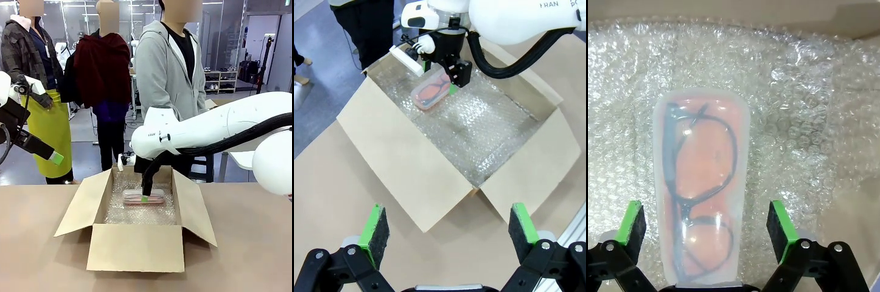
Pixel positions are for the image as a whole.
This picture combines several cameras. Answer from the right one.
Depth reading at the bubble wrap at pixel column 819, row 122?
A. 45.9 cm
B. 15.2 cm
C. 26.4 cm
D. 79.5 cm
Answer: B. 15.2 cm
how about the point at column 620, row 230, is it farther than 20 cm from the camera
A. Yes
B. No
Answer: B. No
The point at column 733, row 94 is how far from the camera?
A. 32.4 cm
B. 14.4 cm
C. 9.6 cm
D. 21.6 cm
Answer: B. 14.4 cm
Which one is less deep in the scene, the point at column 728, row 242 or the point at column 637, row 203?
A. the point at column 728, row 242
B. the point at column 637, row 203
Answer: B. the point at column 637, row 203
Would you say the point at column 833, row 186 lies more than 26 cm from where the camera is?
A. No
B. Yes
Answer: A. No
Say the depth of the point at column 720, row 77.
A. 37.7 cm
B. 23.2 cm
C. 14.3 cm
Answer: C. 14.3 cm
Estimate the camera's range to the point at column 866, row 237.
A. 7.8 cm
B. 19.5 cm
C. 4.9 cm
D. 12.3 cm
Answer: D. 12.3 cm
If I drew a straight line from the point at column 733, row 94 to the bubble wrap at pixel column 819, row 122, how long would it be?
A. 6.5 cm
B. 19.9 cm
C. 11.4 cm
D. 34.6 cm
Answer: A. 6.5 cm
